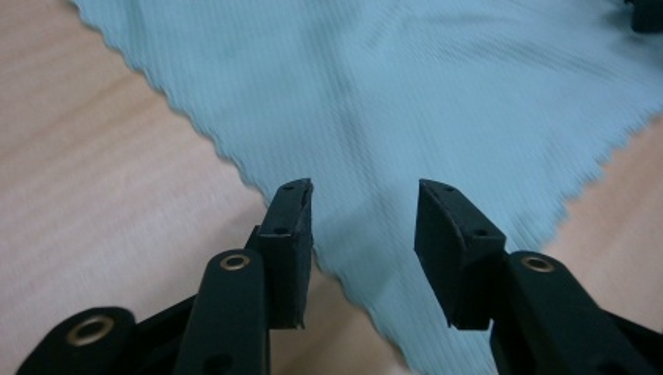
Which is further into the scene, the surface at (138,210) or the cloth seen at (407,117)? Tell me briefly.
Answer: Looks like the cloth seen at (407,117).
Which sits in front relative to the camera, the surface at (168,22) or the surface at (243,335)? Answer in a sentence.
Answer: Pretty sure it's the surface at (243,335).
What is the distance between the cloth seen at (407,117) and the surface at (138,210), measured point to point? No need to be exact. Tell me briefly.
Answer: Roughly 11 cm.
Is the separation between the surface at (80,222) and the camera under 5 cm? Write 1 for yes and 0 for no.
Answer: 0
